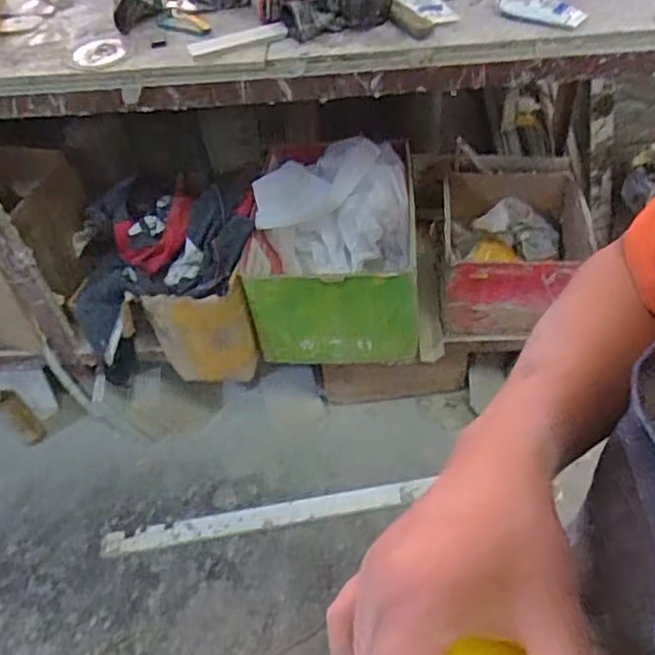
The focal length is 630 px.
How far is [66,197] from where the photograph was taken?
154.2 cm

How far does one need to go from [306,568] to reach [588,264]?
1161mm

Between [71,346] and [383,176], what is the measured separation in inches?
32.19

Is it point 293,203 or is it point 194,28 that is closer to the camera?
point 194,28

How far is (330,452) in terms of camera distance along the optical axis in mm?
1675

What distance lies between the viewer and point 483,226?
4.513 feet

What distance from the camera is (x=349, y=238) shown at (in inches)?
51.12

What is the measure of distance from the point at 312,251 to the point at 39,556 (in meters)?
0.964

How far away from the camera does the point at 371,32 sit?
2.972 ft

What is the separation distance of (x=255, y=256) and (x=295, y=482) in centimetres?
68.8

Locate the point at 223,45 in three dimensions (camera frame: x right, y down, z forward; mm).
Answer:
(-156, -420, 909)

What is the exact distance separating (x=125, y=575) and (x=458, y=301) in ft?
3.135

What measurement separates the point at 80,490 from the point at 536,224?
4.303 ft

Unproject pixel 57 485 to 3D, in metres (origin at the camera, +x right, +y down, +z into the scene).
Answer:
(-0.699, 0.408, 1.654)

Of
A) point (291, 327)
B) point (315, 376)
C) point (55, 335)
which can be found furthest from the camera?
point (315, 376)

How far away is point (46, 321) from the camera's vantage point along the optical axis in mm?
1406

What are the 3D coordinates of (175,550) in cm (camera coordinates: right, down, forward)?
(-34.7, 50.6, 146.3)

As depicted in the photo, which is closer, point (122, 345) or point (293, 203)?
point (293, 203)

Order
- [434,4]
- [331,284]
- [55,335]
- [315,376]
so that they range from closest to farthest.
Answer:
[434,4] < [331,284] < [55,335] < [315,376]

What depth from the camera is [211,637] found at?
135.9 centimetres

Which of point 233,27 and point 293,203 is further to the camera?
point 293,203

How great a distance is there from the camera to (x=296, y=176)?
127.3 centimetres

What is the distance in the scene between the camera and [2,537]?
5.075ft
